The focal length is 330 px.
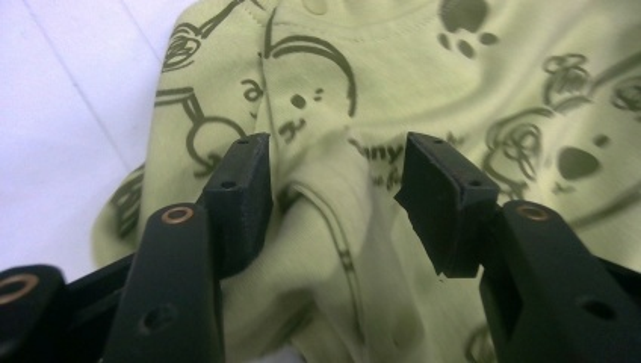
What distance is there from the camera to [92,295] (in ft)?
0.22

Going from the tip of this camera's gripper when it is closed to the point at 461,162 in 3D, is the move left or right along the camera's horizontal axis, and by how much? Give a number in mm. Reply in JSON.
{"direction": "right", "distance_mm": 33}

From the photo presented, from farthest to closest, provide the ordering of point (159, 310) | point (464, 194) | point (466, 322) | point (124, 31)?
point (124, 31) → point (466, 322) → point (464, 194) → point (159, 310)

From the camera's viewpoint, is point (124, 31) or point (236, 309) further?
point (124, 31)

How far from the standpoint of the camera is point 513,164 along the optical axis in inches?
4.82

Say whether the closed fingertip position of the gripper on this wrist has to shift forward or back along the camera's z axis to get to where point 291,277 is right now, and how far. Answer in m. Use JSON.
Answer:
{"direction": "back", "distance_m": 0.020}

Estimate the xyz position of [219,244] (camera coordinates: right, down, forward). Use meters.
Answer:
(-0.024, 0.015, 0.080)

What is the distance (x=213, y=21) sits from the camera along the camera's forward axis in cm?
12.2

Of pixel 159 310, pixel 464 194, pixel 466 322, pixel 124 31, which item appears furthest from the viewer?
pixel 124 31

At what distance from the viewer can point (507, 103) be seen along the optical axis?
129 millimetres

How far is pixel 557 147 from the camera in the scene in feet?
0.42

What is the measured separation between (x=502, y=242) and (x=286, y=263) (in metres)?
0.05

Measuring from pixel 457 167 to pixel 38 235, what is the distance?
138mm

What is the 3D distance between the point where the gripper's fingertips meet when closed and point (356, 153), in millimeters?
8

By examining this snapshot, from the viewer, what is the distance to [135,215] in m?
0.10

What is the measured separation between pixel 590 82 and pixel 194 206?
0.527ft

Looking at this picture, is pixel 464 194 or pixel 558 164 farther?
pixel 558 164

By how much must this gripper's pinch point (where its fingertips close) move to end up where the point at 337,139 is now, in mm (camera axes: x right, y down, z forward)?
(1, -10, 4)

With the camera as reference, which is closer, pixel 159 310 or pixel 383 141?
pixel 159 310

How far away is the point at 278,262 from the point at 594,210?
4.64 inches

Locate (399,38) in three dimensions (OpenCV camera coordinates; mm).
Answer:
(31, -57, 129)

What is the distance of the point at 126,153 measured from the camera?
12.1cm

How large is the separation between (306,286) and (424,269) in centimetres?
4.5

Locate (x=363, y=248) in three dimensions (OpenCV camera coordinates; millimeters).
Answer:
(12, 19, 95)

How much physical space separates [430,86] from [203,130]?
0.09 metres

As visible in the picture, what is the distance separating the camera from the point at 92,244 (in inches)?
4.27

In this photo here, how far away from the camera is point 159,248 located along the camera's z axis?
0.211ft
